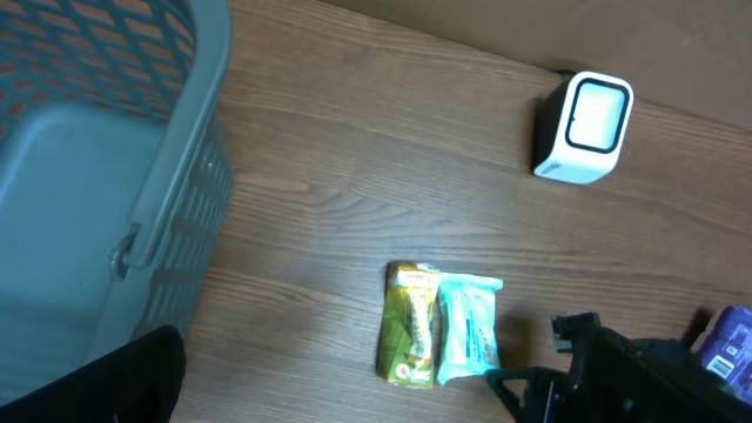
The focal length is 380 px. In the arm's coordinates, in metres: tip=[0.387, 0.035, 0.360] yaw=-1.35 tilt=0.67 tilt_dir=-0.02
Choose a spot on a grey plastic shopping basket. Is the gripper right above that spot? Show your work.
Grey plastic shopping basket: pixel (115, 178)
Going straight down, the gripper lands at: (318, 300)
Offset right in the picture ≈ -0.230 m
Offset up in the picture ≈ 0.132 m
Picture right, in the arm's axes = (cos(yaw), sin(yaw)) = (cos(-1.35), sin(-1.35)) = (0.219, -0.976)
Picture up, in the arm's axes = (-sin(yaw), cos(yaw)) = (0.976, 0.219)
Move = offset right × picture right + offset up × picture up = -0.230 × (0.219, -0.976) + 0.132 × (0.976, 0.219) = (0.078, 0.253) m
New position = tip + move = (0.387, 0.035) + (0.078, 0.253) = (0.465, 0.288) m
Length of the move = √(0.078² + 0.253²) = 0.265 m
Lined up (within 0.02 m)? 0.265 ≥ 0.02, so no
